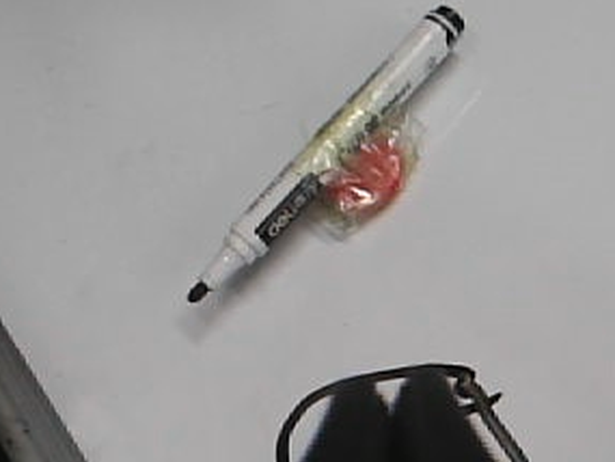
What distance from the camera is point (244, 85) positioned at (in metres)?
0.42

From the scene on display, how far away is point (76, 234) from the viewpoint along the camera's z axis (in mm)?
413

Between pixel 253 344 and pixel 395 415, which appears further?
pixel 253 344

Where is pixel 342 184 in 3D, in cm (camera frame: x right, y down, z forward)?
(1.2, -1.6, 37.2)

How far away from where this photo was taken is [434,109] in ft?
1.26

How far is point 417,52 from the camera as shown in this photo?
0.38 metres

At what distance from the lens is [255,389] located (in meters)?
0.36

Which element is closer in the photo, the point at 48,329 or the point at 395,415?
the point at 395,415

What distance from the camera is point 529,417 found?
12.75 inches

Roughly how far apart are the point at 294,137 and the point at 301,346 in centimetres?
8.4

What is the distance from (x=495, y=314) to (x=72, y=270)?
16.2 cm

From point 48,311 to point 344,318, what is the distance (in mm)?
114

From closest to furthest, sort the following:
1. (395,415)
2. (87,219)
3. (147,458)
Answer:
(395,415)
(147,458)
(87,219)

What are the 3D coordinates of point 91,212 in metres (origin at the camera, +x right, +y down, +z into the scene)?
(-0.082, -0.007, 0.415)

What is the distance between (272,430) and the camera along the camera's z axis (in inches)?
13.81

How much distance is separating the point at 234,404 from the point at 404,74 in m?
0.13

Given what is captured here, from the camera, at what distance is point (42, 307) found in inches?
15.82

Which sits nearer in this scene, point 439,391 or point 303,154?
point 439,391

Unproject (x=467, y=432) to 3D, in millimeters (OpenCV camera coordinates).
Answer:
(15, 18, 96)

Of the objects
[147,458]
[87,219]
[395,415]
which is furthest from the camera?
[87,219]

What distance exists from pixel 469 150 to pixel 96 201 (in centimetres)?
14.7

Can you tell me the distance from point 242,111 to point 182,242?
0.06 meters

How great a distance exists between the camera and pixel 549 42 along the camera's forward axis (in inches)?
15.00
